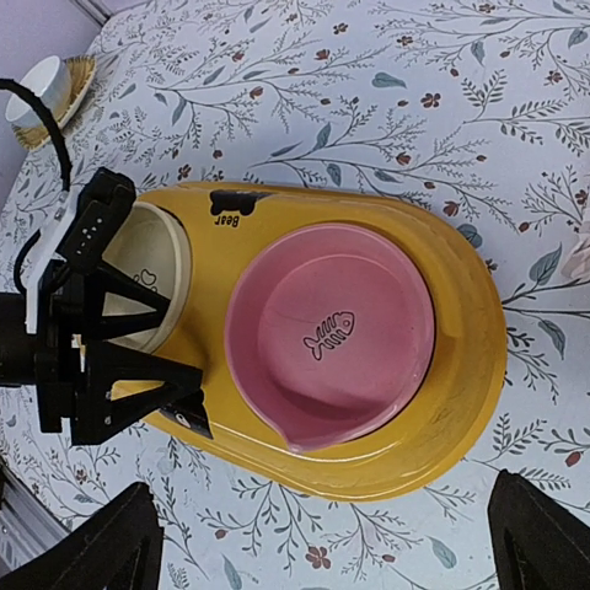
What camera-frame translation would place the white bowl at (49,80) exactly where the pink bowl at (331,334) is (left/right, up/down, forward/back)? Right 38.1 cm, then down 31.9 cm, then back 18.1 cm
Is the pink bowl at (331,334) wider than 6.9 cm in width? True or false? True
